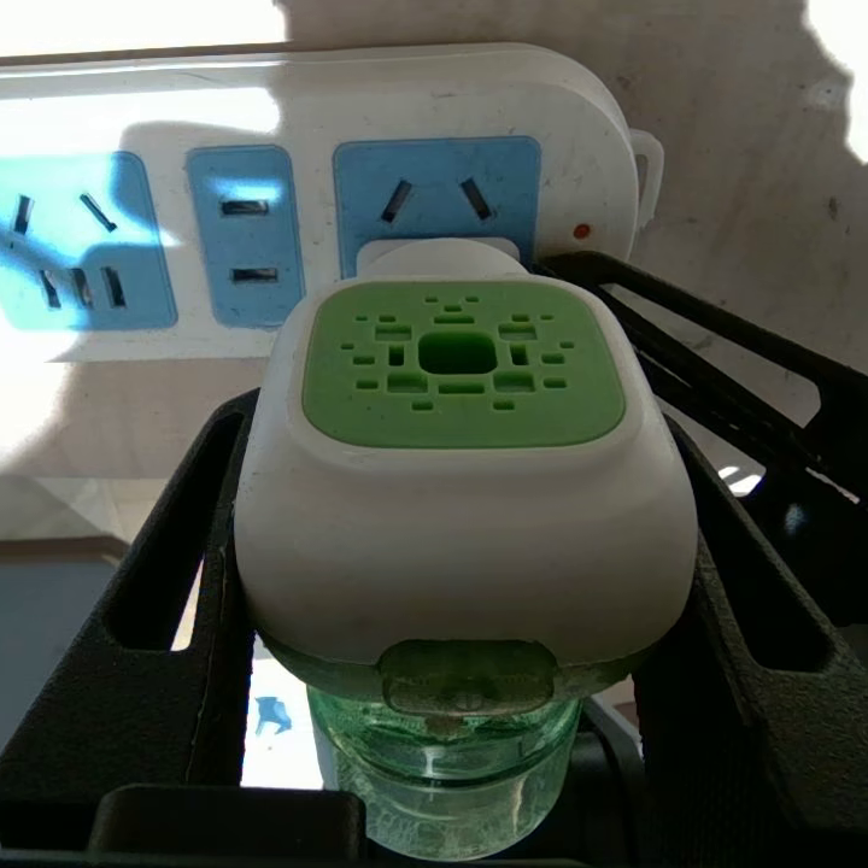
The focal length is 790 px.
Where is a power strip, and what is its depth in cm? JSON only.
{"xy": [68, 212], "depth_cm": 15.4}
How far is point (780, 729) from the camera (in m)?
0.070
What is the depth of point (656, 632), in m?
0.082
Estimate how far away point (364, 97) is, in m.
0.139
